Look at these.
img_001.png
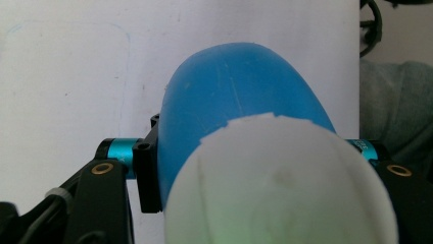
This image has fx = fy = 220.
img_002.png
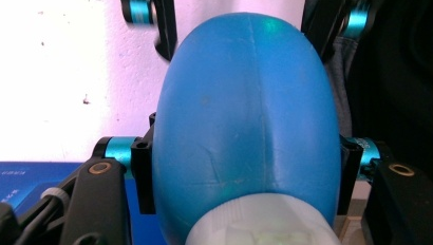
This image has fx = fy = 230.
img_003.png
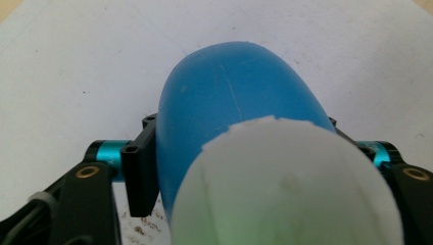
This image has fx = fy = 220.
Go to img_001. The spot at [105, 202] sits 7 centimeters from the camera.
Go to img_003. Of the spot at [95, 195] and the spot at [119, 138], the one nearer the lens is the spot at [95, 195].
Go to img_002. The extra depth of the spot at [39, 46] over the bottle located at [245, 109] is 19 centimeters.
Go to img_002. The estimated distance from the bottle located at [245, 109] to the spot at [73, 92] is 28 centimeters.
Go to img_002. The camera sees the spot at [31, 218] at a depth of 6 centimeters.
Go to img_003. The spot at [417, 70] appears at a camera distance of 22 centimeters.
